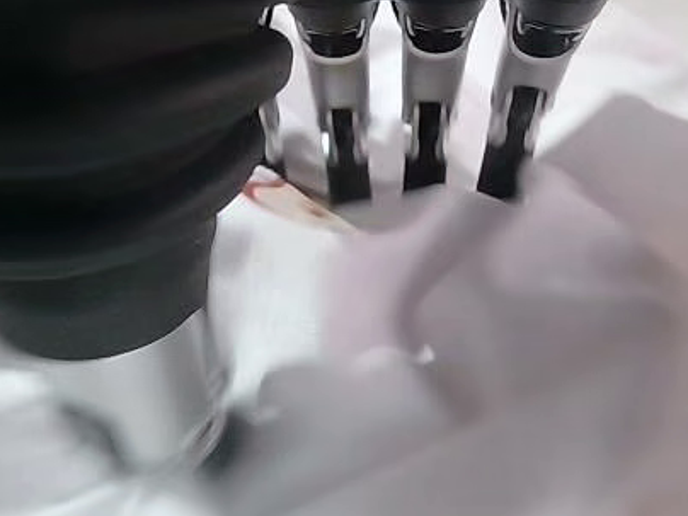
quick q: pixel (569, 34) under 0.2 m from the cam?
Yep.
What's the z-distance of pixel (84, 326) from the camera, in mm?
I'd say 72 mm.
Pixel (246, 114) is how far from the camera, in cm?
6.6 cm or so.
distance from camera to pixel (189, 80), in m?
0.056 m from the camera.
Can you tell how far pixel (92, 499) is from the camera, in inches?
Estimated at 4.6 in.
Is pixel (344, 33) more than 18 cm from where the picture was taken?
Nope.
